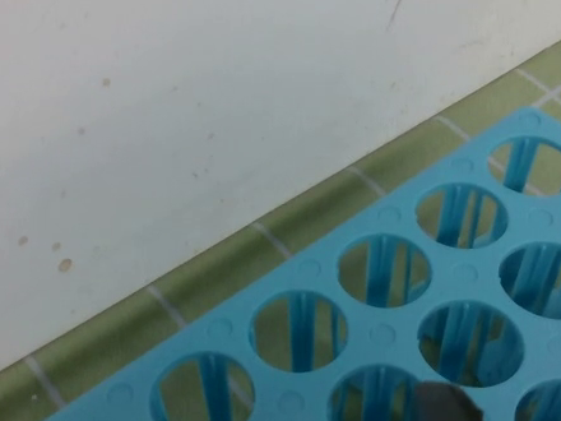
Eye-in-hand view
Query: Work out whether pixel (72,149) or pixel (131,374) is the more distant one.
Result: Pixel (72,149) is more distant.
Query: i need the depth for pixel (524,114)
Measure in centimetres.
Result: Roughly 29.2 cm from the viewpoint.
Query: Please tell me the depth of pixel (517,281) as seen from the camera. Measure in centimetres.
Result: Estimated at 25.6 cm.
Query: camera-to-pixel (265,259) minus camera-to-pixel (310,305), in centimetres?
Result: Pixel (265,259) sits 8.6 cm further back.
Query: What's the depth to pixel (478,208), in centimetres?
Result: It's roughly 26.9 cm from the lens.
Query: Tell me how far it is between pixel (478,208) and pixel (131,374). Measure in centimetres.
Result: Best guess: 13.2 cm.
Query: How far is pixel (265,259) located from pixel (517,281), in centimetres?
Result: approx 10.5 cm
